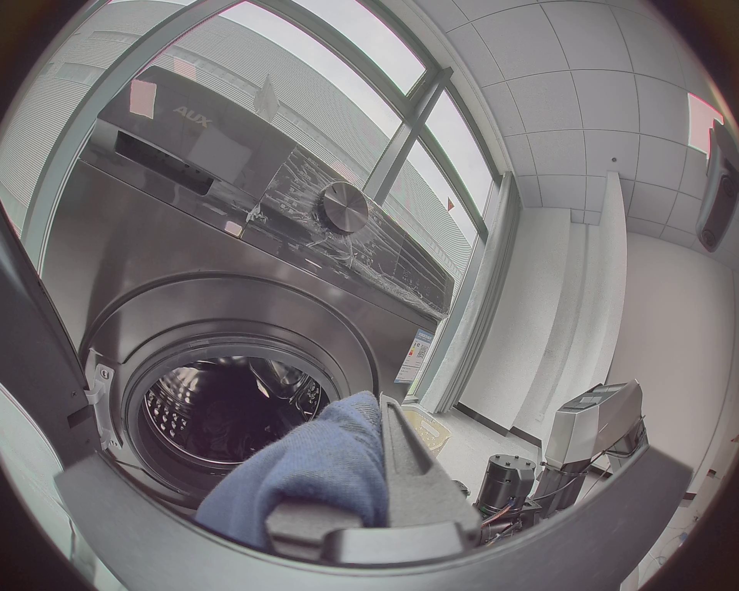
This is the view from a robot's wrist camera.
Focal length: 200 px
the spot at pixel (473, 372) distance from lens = 7 ft
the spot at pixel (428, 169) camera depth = 4 ft
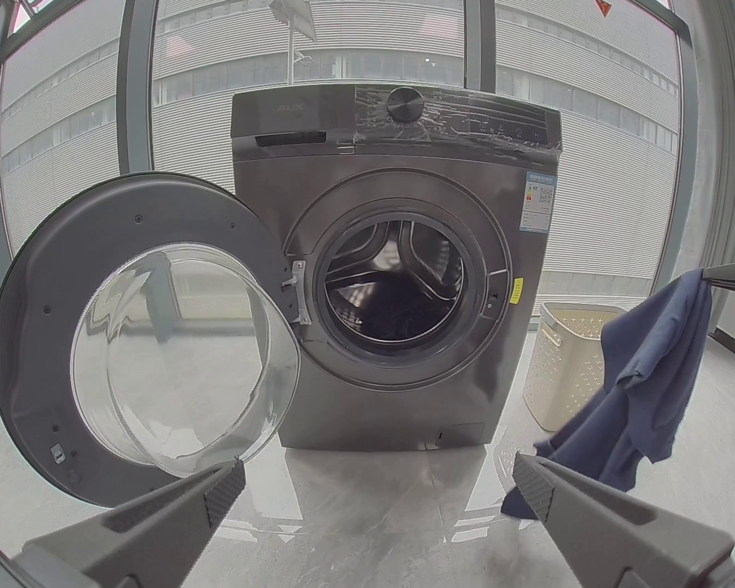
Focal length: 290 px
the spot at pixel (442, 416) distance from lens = 2 ft
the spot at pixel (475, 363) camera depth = 2 ft
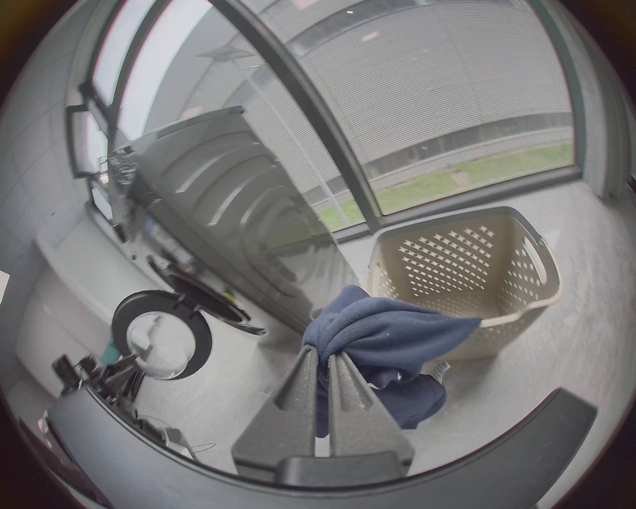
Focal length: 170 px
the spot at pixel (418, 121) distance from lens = 2 ft
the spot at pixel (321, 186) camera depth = 3 ft
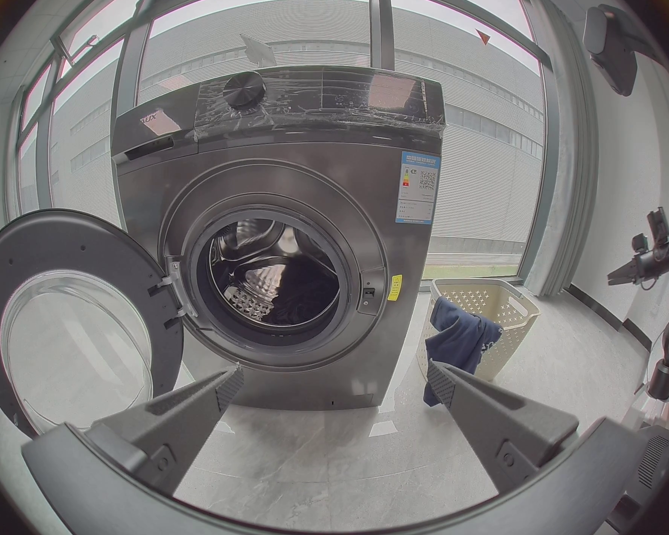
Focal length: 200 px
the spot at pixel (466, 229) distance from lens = 4 ft
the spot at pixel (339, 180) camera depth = 1 ft
